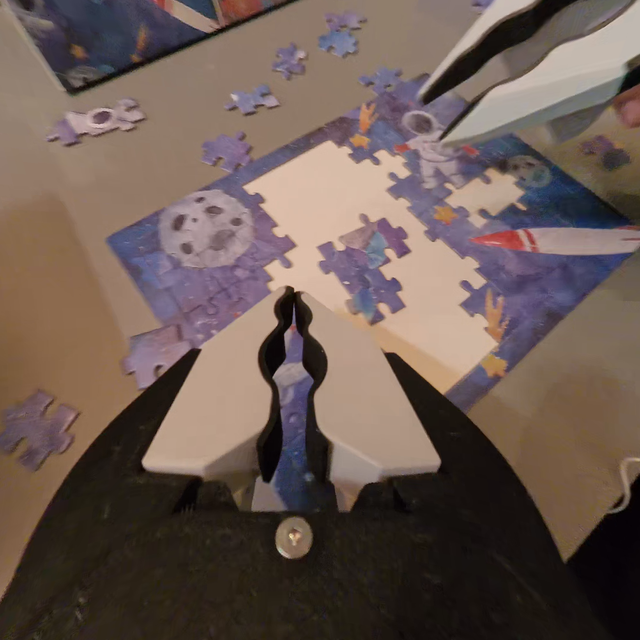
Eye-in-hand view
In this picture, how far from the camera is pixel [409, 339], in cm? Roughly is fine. About 19 centimeters from the camera.
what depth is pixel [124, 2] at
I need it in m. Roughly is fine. It's about 0.23 meters away.
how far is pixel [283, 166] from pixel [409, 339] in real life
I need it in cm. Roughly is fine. Looks like 15 centimeters.
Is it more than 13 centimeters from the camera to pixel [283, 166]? yep
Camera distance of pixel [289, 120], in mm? That's 251 millimeters.
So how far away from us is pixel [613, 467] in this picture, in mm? Looks like 174 millimeters.
